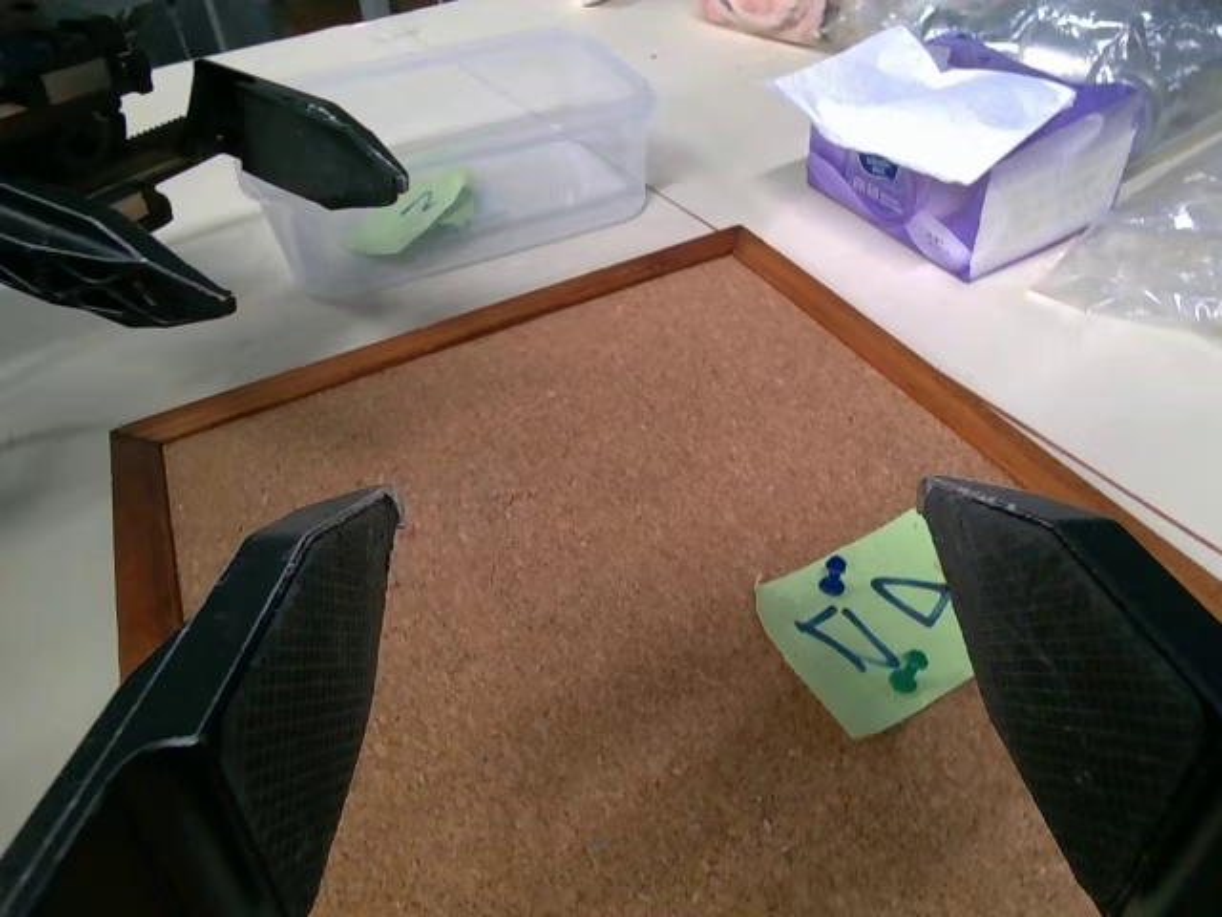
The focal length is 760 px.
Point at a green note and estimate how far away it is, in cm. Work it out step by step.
Pixel: (875, 648)
Opposite edges: (843, 573), (913, 714)
Apparent size = √((913 - 843)² + (714 - 573)²) = 157 px
Physical size ≈ 4.5 cm
Distance = focal length × physical size / apparent size = 760 × 4.5 / 157 = 21.8 cm
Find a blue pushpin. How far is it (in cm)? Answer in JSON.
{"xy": [833, 587], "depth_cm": 22.2}
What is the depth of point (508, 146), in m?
0.354
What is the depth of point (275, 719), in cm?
6.4
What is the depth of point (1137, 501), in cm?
25.0
